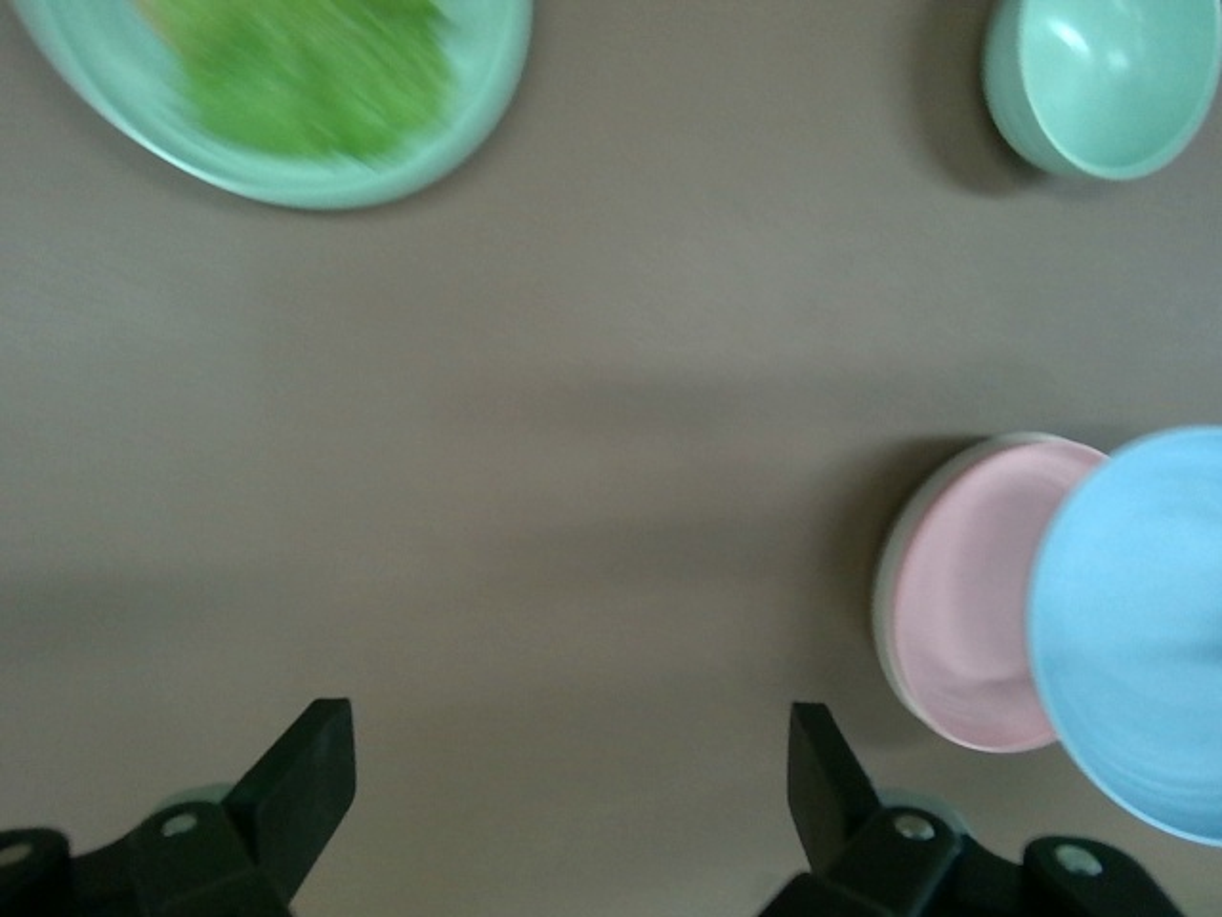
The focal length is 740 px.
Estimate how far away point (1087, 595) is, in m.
0.430
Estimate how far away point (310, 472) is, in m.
0.359
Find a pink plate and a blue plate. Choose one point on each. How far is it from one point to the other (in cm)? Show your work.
Pink plate: pixel (965, 539), depth ≈ 44.0 cm
Blue plate: pixel (1127, 591), depth ≈ 43.5 cm
Gap in the image plane ≈ 10.0 cm
Depth gap = 44.0 - 43.5 = 0.5 cm
Distance = √(gap in the image plane² + depth gap²) = √(10.0² + 0.5²) = 10.0 cm
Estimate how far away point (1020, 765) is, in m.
0.511
